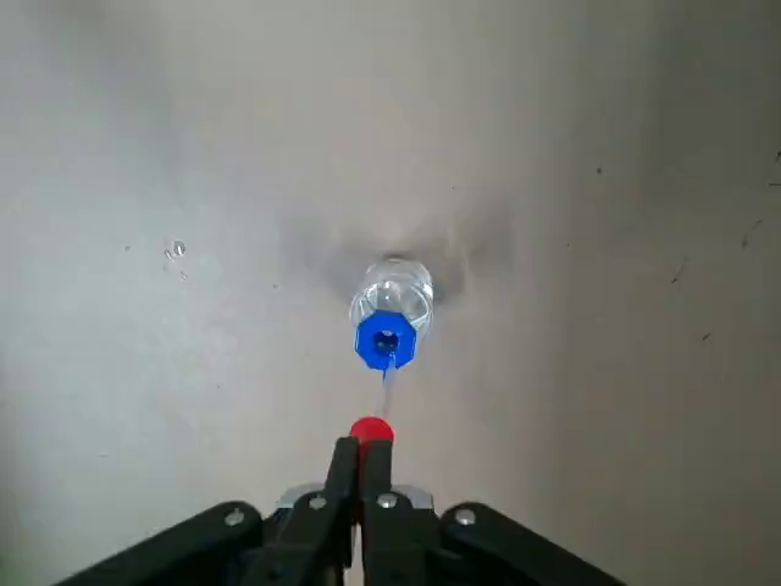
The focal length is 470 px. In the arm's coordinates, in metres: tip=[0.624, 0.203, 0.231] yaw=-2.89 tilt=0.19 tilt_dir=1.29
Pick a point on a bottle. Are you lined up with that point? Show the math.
Bottle: pixel (391, 316)
Going straight down, the gripper lands at: (397, 335)
Gap right in the image ≈ -0.004 m
Gap up in the image ≈ 0.010 m
Image right, in the arm's axes = (cos(yaw), sin(yaw)) = (cos(-2.89), sin(-2.89)) = (-0.969, -0.249)
Image up, in the arm's axes = (-sin(yaw), cos(yaw)) = (0.249, -0.969)
Move = gap right × image right + gap up × image up = -0.004 × (-0.969, -0.249) + 0.010 × (0.249, -0.969) = (0.006, -0.009) m
New position = tip + move = (0.624, 0.203) + (0.006, -0.009) = (0.630, 0.194) m
Distance to move = √(0.006² + (-0.009)²) = 0.011 m
Lined up (within 0.02 m)? 0.011 < 0.02, so yes
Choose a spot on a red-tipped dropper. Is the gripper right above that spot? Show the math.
Red-tipped dropper: pixel (370, 430)
Going straight down, the gripper lands at: (397, 335)
Gap right in the image ≈ 0.001 m
Gap up in the image ≈ 0.011 m (measured parallel to the ground, though from here the point appears below the landing spot)
Image right, in the arm's axes = (cos(yaw), sin(yaw)) = (cos(-2.89), sin(-2.89)) = (-0.969, -0.249)
Image up, in the arm's axes = (-sin(yaw), cos(yaw)) = (0.249, -0.969)
Move = gap right × image right + gap up × image up = 0.001 × (-0.969, -0.249) + 0.011 × (0.249, -0.969) = (0.002, -0.011) m
New position = tip + move = (0.624, 0.203) + (0.002, -0.011) = (0.626, 0.192) m
Distance to move = √(0.002² + (-0.011)²) = 0.011 m
Lined up (within 0.02 m)? 0.011 < 0.02, so yes
